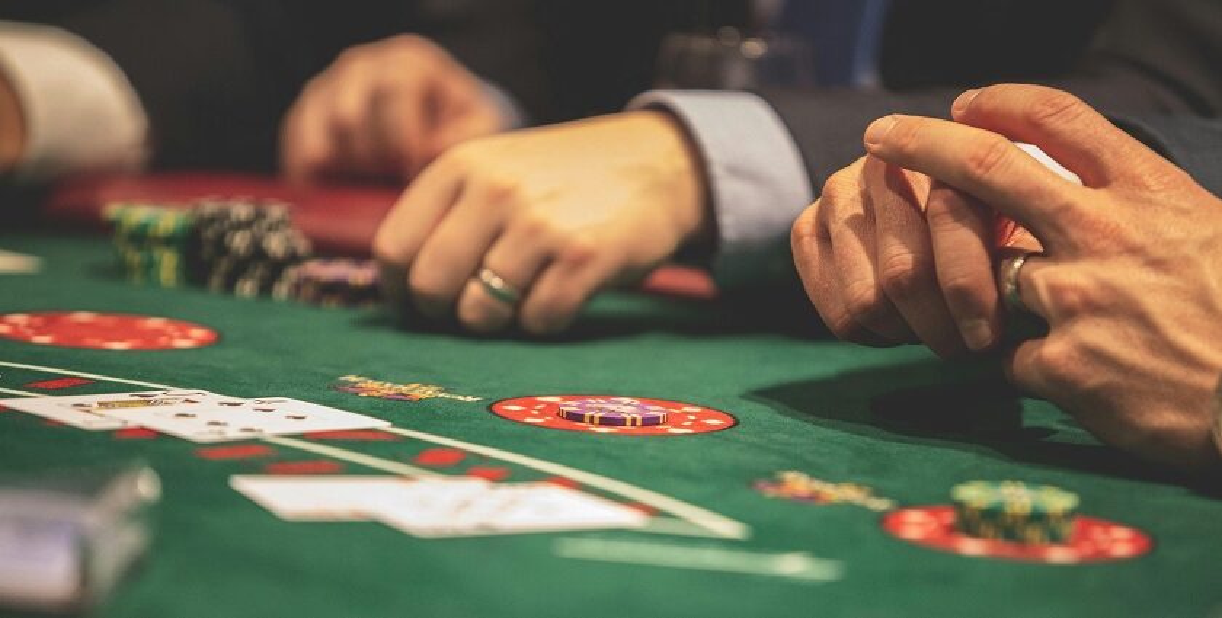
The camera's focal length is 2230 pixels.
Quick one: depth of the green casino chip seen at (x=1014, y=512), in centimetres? 68.2 centimetres from the camera.
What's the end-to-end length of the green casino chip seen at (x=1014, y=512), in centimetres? 3.6 centimetres.
